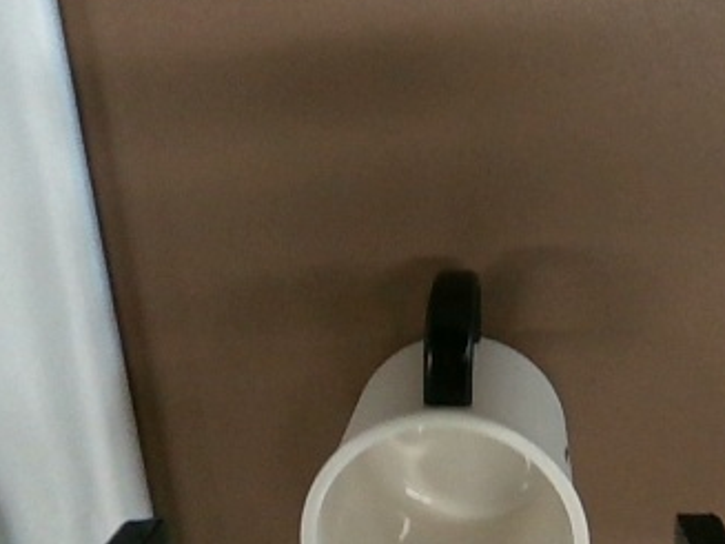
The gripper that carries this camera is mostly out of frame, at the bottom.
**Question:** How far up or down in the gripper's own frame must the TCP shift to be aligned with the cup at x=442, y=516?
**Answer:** down: 9 centimeters

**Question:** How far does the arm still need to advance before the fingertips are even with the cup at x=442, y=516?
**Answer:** 19 centimeters

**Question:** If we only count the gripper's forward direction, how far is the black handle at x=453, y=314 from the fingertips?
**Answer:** 14 centimeters

